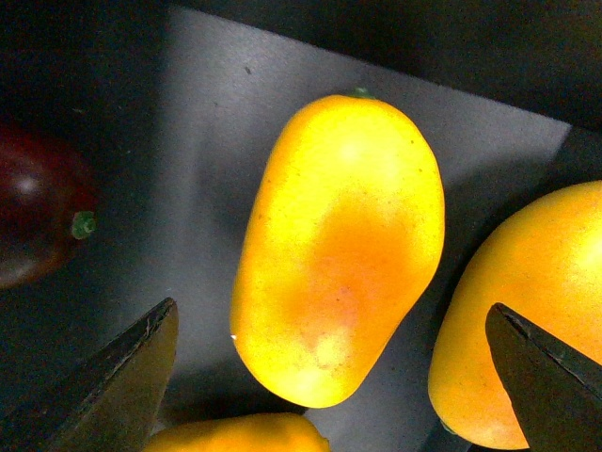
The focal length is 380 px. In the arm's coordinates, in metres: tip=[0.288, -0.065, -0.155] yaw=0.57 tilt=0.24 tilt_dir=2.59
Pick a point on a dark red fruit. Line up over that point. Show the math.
Dark red fruit: pixel (33, 217)
Going straight down, the gripper lands at: (331, 294)
Gap right in the picture: about -0.088 m
Gap up in the picture: about 0.021 m
Picture right, in the arm's axes = (cos(yaw), sin(yaw)) = (cos(0.57), sin(0.57)) = (0.842, 0.540)
Picture up, in the arm's axes = (-sin(yaw), cos(yaw)) = (-0.540, 0.842)
Move = gap right * picture right + gap up * picture up = -0.088 * (0.842, 0.540) + 0.021 * (-0.540, 0.842) = (-0.085, -0.030) m
Target = tip + move = (0.288, -0.065) + (-0.085, -0.030) = (0.203, -0.095) m
Distance to move = sqrt((-0.085)^2 + (-0.030)^2) = 0.090 m
Lined up before moving (within 0.02 m)? 0.090 >= 0.02, so no
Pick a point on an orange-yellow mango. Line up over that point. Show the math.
Orange-yellow mango: pixel (339, 245)
Going straight down, the gripper lands at: (331, 294)
Gap right in the picture: about 0.002 m
Gap up in the picture: about 0.016 m
Picture right, in the arm's axes = (cos(yaw), sin(yaw)) = (cos(0.57), sin(0.57)) = (0.842, 0.540)
Picture up, in the arm's axes = (-sin(yaw), cos(yaw)) = (-0.540, 0.842)
Move = gap right * picture right + gap up * picture up = 0.002 * (0.842, 0.540) + 0.016 * (-0.540, 0.842) = (-0.007, 0.015) m
Target = tip + move = (0.288, -0.065) + (-0.007, 0.015) = (0.281, -0.050) m
Distance to move = sqrt((-0.007)^2 + 0.015^2) = 0.017 m
Lined up before moving (within 0.02 m)? 0.017 < 0.02, so yes
